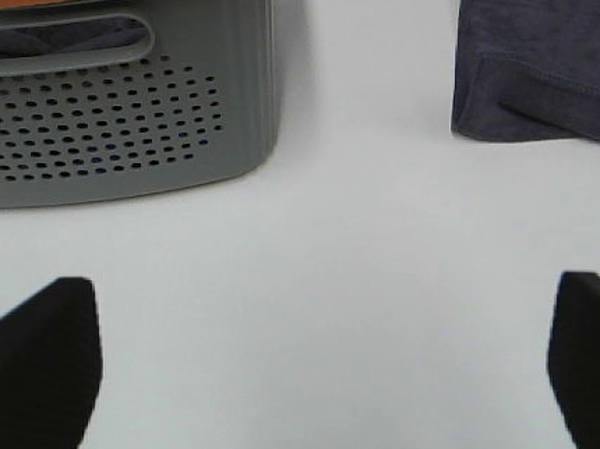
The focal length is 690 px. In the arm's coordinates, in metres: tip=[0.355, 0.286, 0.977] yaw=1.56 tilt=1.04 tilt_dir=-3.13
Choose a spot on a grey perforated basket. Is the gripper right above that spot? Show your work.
Grey perforated basket: pixel (169, 110)
Where the gripper would land: below the picture
Error right in the picture ≈ -0.085 m
Error up in the picture ≈ 0.201 m
Picture right, in the arm's axes = (cos(yaw), sin(yaw)) = (cos(1.56), sin(1.56)) = (0.011, 1.000)
Picture up, in the arm's axes = (-sin(yaw), cos(yaw)) = (-1.000, 0.011)
Move = error right * picture right + error up * picture up = -0.085 * (0.011, 1.000) + 0.201 * (-1.000, 0.011) = (-0.202, -0.083) m
Goal = tip + move = (0.355, 0.286) + (-0.202, -0.083) = (0.153, 0.203) m
Length of the move = sqrt((-0.202)^2 + (-0.083)^2) = 0.218 m
Lined up (within 0.02 m)? 0.218 >= 0.02, so no
